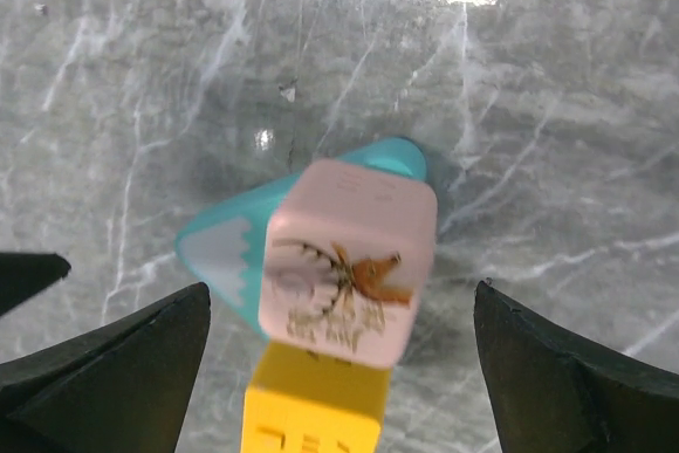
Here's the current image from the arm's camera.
Assess: is the cube located at (350, 237) too wide for a finger spread of 0.04 m?
Options: No | Yes
Answer: Yes
Does the cube located at (350, 237) need to move down or up in the image so that it reaches the yellow plug?
Options: down | up
Answer: down
